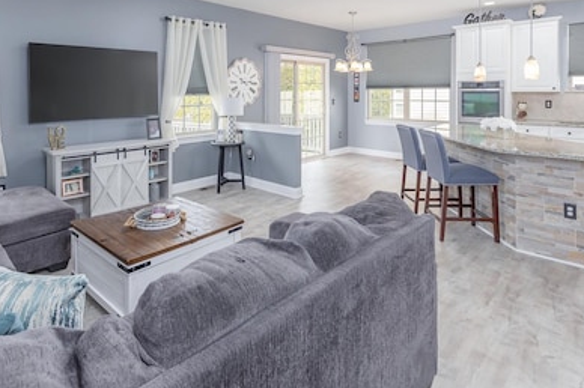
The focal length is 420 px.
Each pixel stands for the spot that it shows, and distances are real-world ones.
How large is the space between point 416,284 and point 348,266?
55cm

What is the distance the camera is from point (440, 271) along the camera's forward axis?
3345mm

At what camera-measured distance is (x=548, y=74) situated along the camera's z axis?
243 inches

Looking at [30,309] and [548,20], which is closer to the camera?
[30,309]

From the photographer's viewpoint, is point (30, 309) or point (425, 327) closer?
point (30, 309)

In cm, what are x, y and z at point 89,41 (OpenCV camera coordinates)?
(-233, -176, 448)

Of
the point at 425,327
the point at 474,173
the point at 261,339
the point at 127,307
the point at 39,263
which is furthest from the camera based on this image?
the point at 474,173

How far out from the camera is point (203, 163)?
6.13 meters

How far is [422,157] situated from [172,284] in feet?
12.9

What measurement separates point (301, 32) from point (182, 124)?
3144mm

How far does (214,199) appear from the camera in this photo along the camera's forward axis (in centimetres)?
548

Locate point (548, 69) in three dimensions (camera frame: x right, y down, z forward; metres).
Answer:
(3.69, -1.82, 6.16)

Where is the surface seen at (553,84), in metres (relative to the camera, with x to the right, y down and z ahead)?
(3.75, -1.60, 6.17)

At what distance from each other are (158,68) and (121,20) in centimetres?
74

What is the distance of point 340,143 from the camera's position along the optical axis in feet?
29.3

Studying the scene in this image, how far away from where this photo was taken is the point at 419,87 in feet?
26.0

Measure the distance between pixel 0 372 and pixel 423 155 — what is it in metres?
4.39

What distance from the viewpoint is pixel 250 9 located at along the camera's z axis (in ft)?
20.6

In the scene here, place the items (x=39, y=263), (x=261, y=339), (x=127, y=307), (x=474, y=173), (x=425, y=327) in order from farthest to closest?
(x=474, y=173)
(x=39, y=263)
(x=127, y=307)
(x=425, y=327)
(x=261, y=339)

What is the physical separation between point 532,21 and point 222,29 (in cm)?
437

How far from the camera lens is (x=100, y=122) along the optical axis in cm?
476

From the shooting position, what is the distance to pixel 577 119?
6.31 meters

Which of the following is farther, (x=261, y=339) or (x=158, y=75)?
(x=158, y=75)
